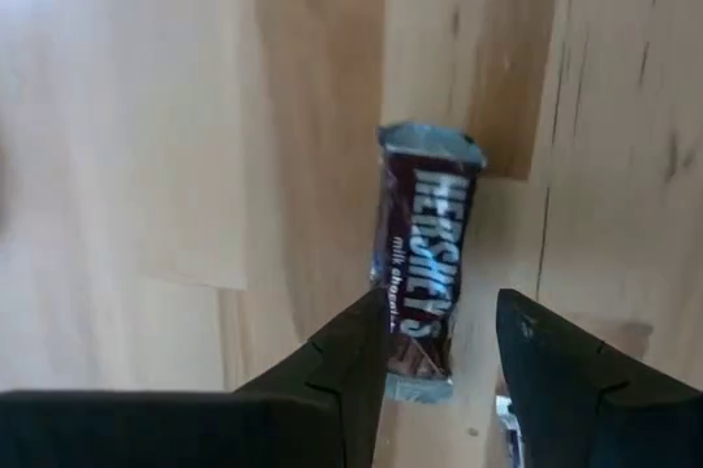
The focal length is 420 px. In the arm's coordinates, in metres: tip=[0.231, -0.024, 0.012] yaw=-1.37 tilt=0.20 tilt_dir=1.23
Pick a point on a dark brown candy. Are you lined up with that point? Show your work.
Dark brown candy: pixel (426, 265)
Spot straight below the gripper: (452, 291)
Error right in the image ≈ -0.008 m
Error up in the image ≈ 0.008 m
Image right, in the arm's axes = (cos(yaw), sin(yaw)) = (cos(-1.37), sin(-1.37)) = (0.199, -0.980)
Image up, in the arm's axes = (-sin(yaw), cos(yaw)) = (0.980, 0.199)
Move = error right × image right + error up × image up = -0.008 × (0.199, -0.980) + 0.008 × (0.980, 0.199) = (0.006, 0.009) m
Goal = tip + move = (0.231, -0.024) + (0.006, 0.009) = (0.237, -0.015) m
Length of the move = √(0.006² + 0.009²) = 0.011 m
Lined up (within 0.02 m)? 0.011 < 0.02, so yes
